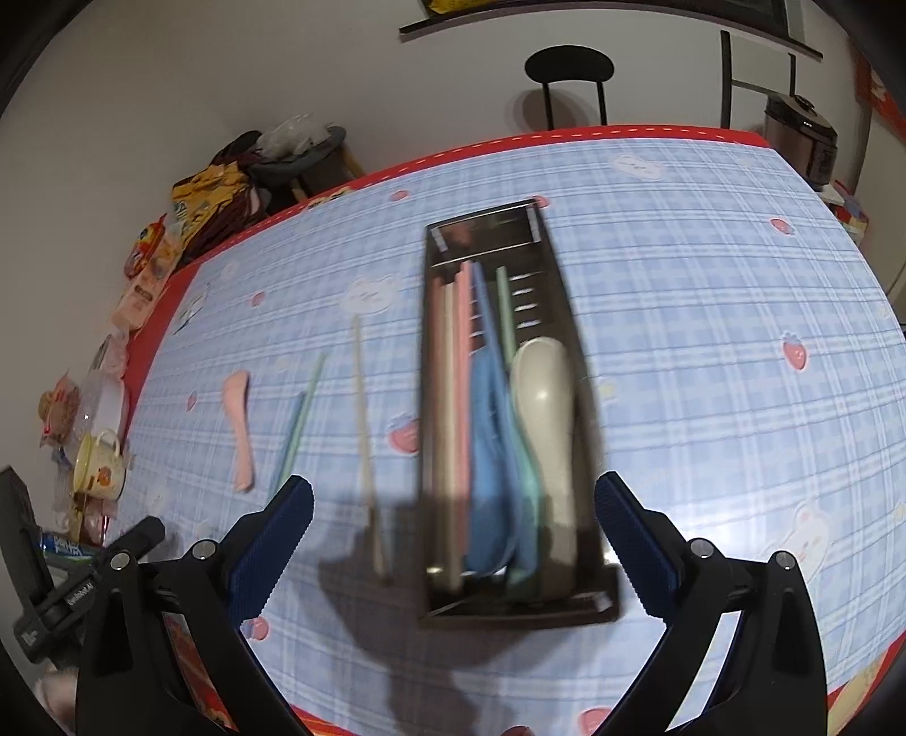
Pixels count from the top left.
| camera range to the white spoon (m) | 0.194 |
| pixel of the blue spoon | (x=489, y=453) |
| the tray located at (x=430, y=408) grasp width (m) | 0.096 |
